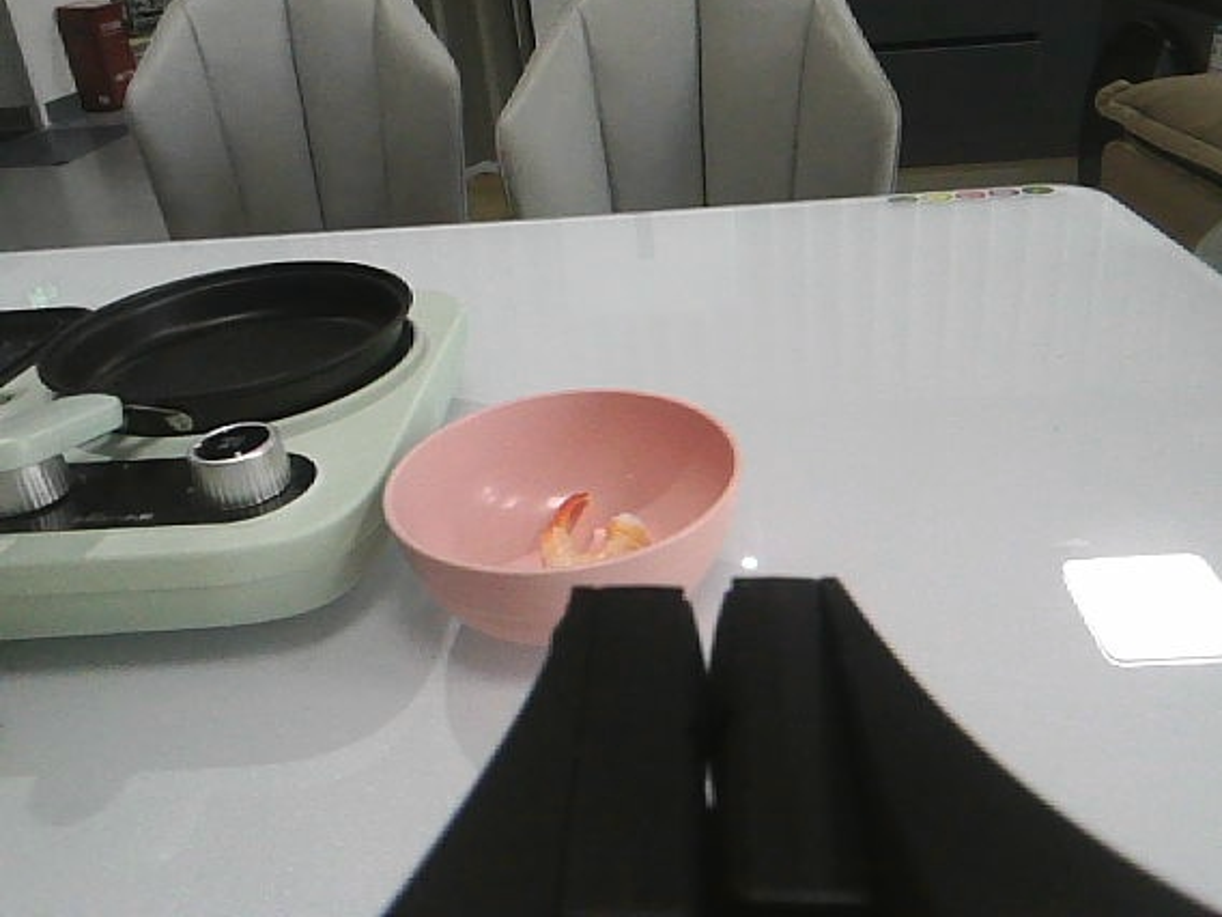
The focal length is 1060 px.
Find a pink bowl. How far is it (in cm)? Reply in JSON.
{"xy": [470, 498], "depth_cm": 43.2}
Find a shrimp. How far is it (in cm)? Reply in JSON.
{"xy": [624, 534], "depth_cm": 42.8}
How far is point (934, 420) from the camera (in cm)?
53.6
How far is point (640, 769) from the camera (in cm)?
8.3
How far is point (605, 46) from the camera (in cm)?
130.0
